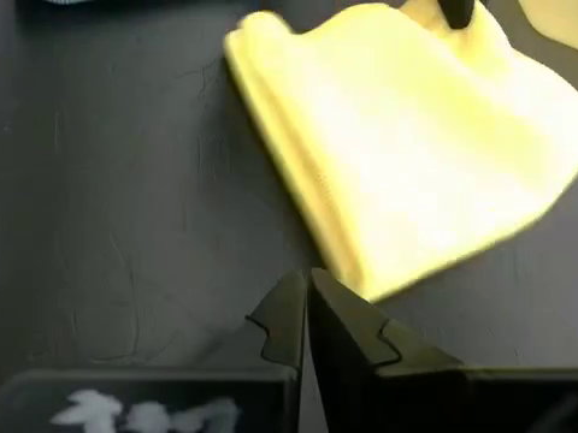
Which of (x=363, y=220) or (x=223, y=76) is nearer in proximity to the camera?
(x=363, y=220)

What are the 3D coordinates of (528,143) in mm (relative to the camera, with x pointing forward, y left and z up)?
(213, -126, 39)

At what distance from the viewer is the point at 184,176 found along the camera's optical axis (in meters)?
0.16

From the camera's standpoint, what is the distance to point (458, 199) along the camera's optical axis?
0.19 meters

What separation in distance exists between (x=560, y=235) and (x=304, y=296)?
224 mm

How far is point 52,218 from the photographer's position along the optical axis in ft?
0.44

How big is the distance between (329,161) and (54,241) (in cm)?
11.1

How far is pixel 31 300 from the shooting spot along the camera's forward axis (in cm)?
11.9

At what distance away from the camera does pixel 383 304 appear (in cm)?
16.8

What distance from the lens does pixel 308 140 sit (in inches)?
6.77

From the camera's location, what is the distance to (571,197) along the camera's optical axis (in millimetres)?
268

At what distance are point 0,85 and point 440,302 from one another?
8.24 inches

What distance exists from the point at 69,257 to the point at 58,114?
6.3 cm

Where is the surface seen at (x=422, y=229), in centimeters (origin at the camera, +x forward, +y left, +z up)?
(17.3, -5.7, -0.6)

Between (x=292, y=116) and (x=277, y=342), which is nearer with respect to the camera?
(x=277, y=342)

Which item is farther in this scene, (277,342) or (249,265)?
(249,265)

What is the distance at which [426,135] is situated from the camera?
0.20 metres
